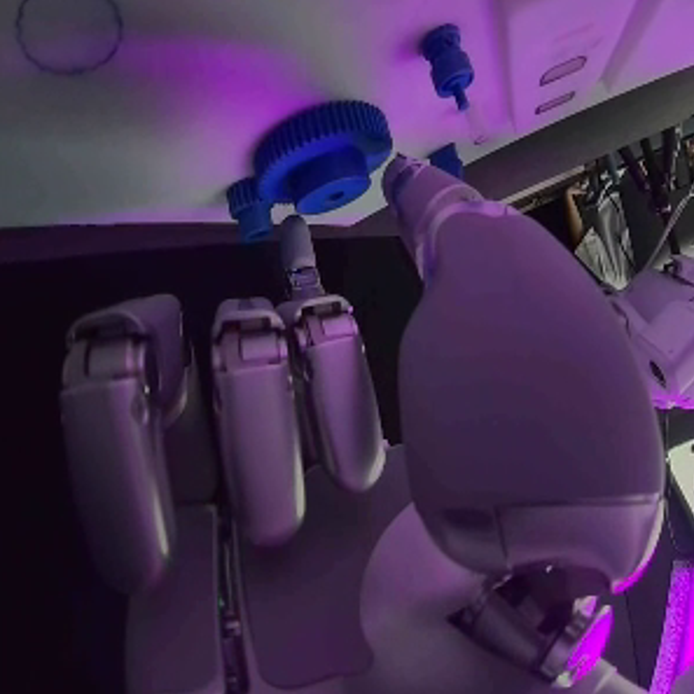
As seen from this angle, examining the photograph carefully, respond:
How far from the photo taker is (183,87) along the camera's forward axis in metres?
0.07

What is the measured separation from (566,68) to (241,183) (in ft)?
0.52

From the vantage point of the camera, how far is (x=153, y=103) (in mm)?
70

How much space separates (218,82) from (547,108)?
0.17 meters

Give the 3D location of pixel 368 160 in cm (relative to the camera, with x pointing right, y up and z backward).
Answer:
(0.8, 6.6, -12.8)

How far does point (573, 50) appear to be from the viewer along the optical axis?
79 mm

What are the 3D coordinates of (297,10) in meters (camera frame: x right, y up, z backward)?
(-0.015, 0.065, -0.058)

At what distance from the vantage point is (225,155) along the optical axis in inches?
4.41

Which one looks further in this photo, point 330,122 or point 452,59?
point 330,122

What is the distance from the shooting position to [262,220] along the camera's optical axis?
143 mm

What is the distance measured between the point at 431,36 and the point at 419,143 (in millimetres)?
89

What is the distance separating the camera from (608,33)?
6.9cm

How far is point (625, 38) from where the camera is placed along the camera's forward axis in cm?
7.4

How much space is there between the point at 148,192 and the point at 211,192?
1.24 inches

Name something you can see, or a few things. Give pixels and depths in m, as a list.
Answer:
- gear (325, 155): 0.115 m
- small blue peg (449, 64): 0.077 m

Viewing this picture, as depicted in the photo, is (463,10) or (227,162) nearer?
(463,10)

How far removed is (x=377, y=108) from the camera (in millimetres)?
113

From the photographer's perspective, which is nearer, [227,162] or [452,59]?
[452,59]
